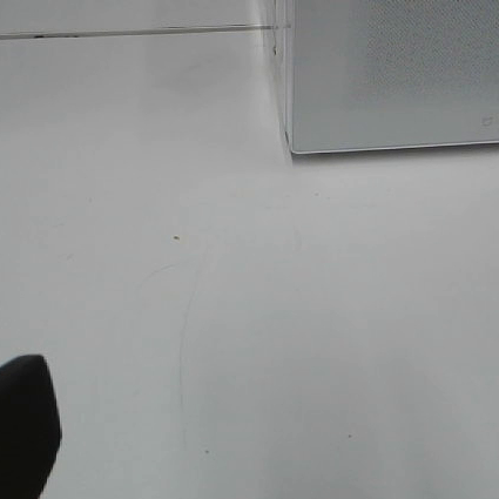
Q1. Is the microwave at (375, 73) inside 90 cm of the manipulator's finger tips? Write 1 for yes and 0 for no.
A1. 1

